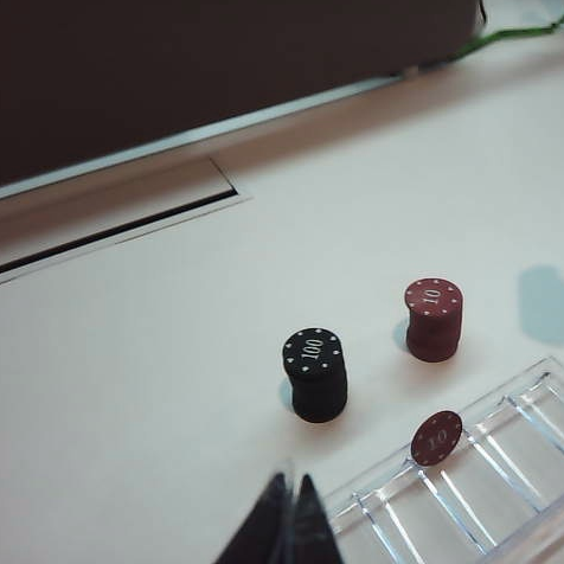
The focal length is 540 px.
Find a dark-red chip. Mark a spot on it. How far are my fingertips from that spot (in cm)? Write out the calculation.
Where the fingertips would meet: pixel (290, 496), depth ≈ 9.5 cm
Dark-red chip: pixel (436, 436), depth ≈ 32.8 cm
Ahead = object depth − fingertip depth = 32.8 − 9.5 = 23.3 cm
Right of the fingertips ≈ 6.6 cm
Down from the fingertips ≈ 5.7 cm
Total distance = √(ahead² + right² + down²) = √(23.3² + 6.6² + 5.7²) = 24.9 cm
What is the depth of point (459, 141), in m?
0.638
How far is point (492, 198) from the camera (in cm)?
55.0
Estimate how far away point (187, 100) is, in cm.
62.2
